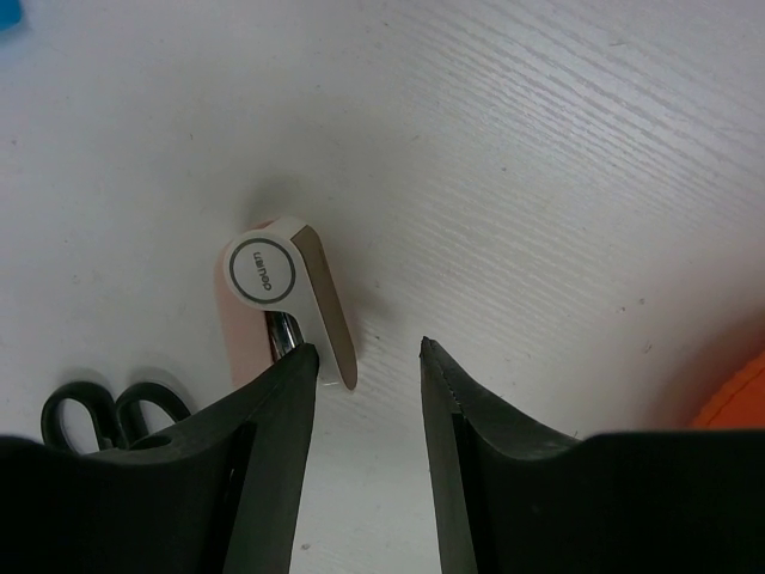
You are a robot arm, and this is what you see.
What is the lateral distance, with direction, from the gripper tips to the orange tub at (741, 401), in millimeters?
Right: 118 mm.

